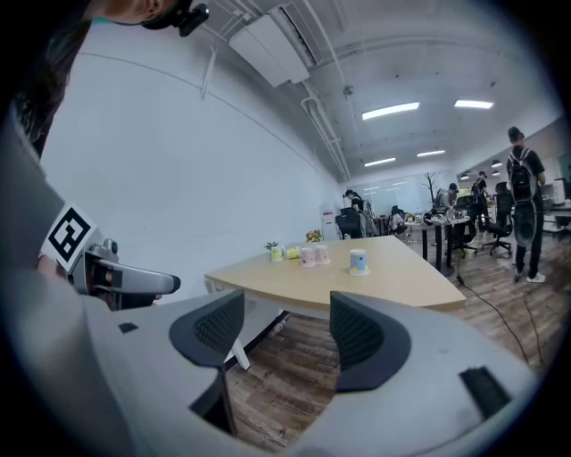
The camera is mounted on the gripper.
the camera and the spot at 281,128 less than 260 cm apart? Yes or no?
Yes
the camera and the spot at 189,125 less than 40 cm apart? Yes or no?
No
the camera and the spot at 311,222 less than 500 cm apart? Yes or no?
Yes
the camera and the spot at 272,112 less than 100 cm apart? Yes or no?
No
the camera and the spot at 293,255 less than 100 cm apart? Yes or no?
Yes
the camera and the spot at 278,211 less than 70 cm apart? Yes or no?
No
